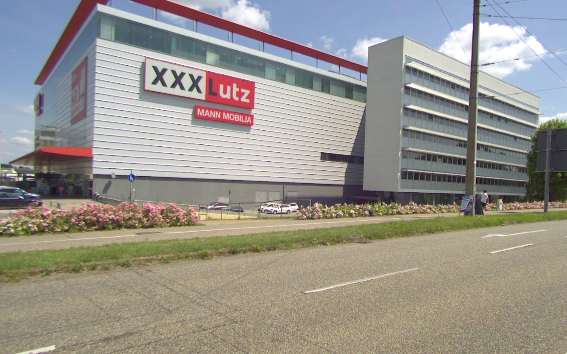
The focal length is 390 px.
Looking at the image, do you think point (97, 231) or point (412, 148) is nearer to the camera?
point (97, 231)

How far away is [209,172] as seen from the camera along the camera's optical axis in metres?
61.3

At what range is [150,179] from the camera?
184 ft

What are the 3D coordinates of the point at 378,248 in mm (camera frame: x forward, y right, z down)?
(9999, 2462, 1775)

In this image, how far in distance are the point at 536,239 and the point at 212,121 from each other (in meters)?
54.2

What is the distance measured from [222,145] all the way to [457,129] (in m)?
44.6

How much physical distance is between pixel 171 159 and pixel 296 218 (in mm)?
43947

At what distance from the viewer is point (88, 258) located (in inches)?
288

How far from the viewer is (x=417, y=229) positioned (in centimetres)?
1366

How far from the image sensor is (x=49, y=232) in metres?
11.3

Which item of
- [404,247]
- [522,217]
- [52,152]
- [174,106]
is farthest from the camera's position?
[174,106]

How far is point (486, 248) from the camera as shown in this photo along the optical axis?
32.7ft

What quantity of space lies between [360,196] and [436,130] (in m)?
19.1

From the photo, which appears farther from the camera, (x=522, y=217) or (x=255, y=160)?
(x=255, y=160)

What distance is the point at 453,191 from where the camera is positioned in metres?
73.6

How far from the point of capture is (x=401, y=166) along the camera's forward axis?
63.7m

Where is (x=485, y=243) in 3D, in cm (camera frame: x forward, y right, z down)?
(1090, 572, 181)

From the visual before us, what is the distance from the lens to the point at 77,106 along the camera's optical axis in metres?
59.3

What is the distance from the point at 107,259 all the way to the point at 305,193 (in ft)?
218

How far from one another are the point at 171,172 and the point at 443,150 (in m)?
47.9

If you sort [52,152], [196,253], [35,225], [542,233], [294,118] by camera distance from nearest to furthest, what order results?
[196,253] < [35,225] < [542,233] < [52,152] < [294,118]

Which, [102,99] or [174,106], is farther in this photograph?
[174,106]

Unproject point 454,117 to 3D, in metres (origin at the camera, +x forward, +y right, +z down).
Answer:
(73.22, 32.24, -10.78)
